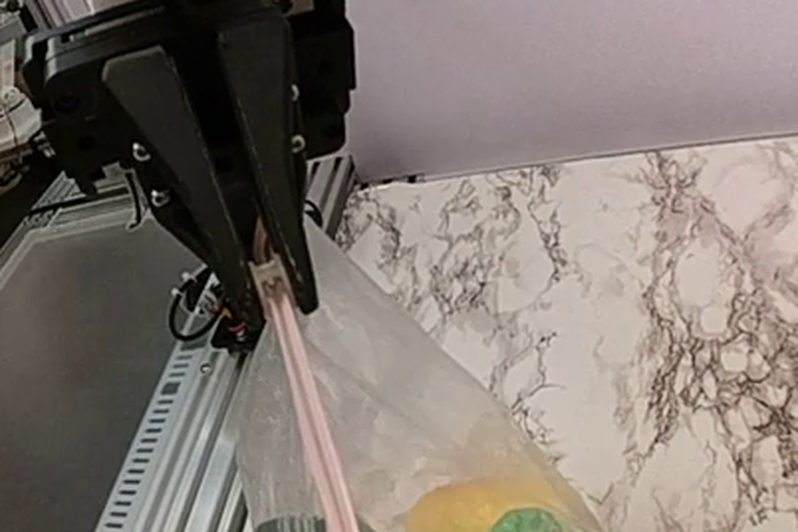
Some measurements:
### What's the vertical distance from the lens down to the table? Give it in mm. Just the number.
407

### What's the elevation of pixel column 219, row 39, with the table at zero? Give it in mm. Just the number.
357

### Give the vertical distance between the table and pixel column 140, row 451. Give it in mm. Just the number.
0

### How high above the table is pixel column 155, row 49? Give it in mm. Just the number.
361

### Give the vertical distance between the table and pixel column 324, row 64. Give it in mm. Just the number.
326

